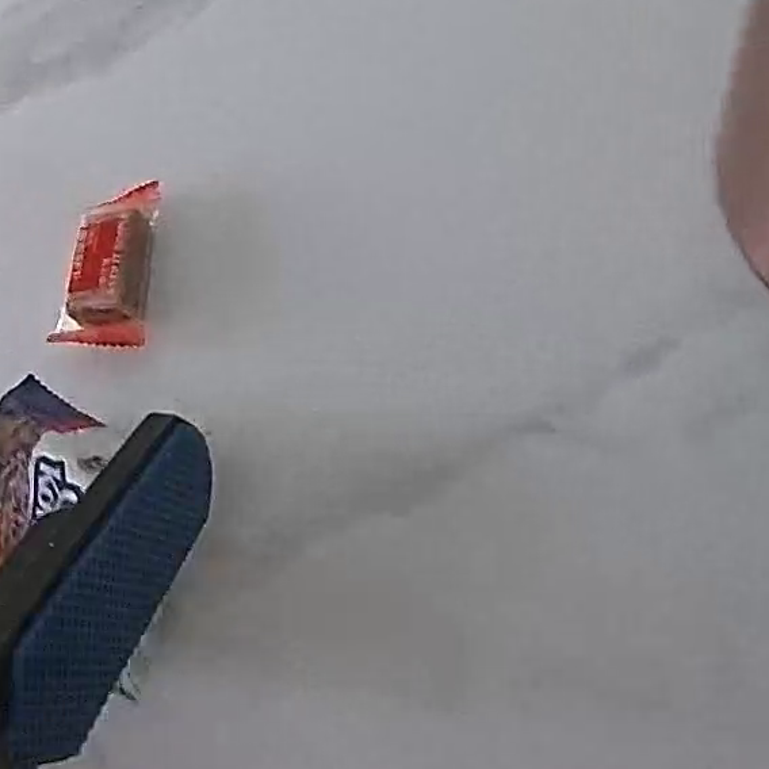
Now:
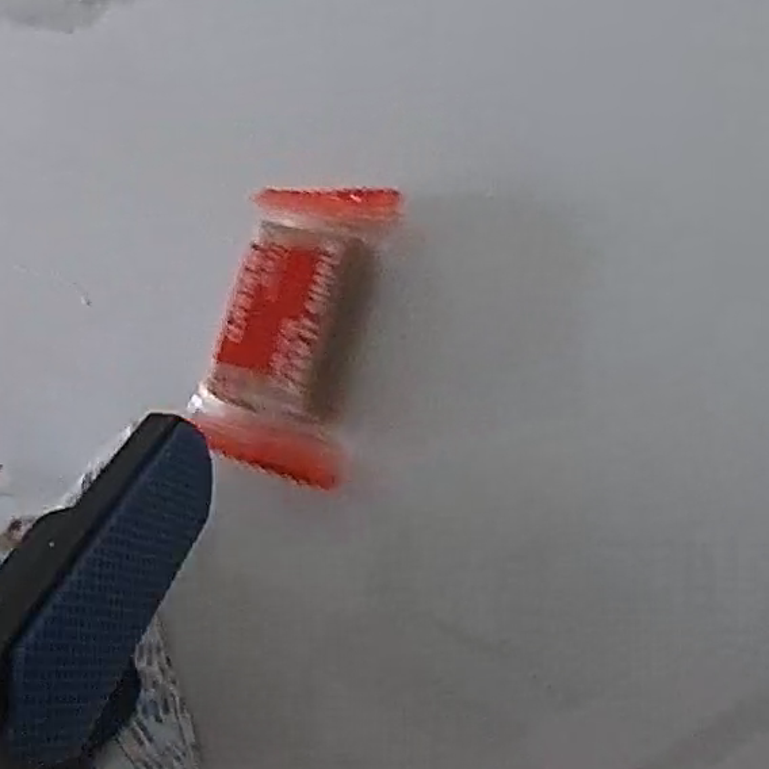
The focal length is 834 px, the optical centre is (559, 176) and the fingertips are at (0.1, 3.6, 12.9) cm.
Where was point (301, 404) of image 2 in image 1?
[116, 300]
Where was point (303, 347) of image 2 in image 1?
[115, 269]
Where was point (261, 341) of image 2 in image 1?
[92, 273]
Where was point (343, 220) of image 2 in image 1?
[129, 202]
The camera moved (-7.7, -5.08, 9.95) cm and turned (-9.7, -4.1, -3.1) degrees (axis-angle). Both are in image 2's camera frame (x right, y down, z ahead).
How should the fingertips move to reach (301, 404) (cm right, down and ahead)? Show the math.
Match in image 1: (116, 300)
Lens distortion: significant, but it mostly cancels in the depth
With the camera's turn undone = (116, 300) rotated by (9.7, 4.1, 3.1) degrees = (191, 135)
Disparity in y = 135 − 404 = -269 px
Pixels from centre = 135 − 176 = -41 px
Depth = (focal length × move down − pixels from centre × move ahead) ÷ disparity = (834 × (-5.08) − (-41) × 9.95) ÷ (-269) = (-4236.72 − (-407.95)) ÷ (-269) = -3828.77 ÷ (-269) = 14.2 cm
Right of the camera ≈ -4.7 cm
Down from the camera ≈ 4.1 cm
From the fingertips = (right, down, depth) − fingertips = (-4.7, 4.1, 14.2) − (0.1, 3.6, 12.9) = (-4.8, 0.5, 1.3) cm
Is that point where the fingertips would close? maybe
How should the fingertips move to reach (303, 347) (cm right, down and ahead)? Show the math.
Match in image 1: (115, 269)
Lens distortion: significant, but it mostly cancels in the depth
With the camera's turn undone = (115, 269) rotated by (9.7, 4.1, 3.1) degrees = (189, 105)
Disparity in y = 105 − 347 = -242 px
Pixels from centre = 105 − 176 = -71 px
Depth = (focal length × move down − pixels from centre × move ahead) ÷ disparity = (834 × (-5.08) − (-71) × 9.95) ÷ (-242) = (-4236.72 − (-706.45)) ÷ (-242) = -3530.27 ÷ (-242) = 14.6 cm
Right of the camera ≈ -4.7 cm
Down from the camera ≈ 3.1 cm
From the fingertips = (right, down, depth) − fingertips = (-4.7, 3.1, 14.6) − (0.1, 3.6, 12.9) = (-4.8, -0.5, 1.7) cm
Is that point where the fingertips would close? no
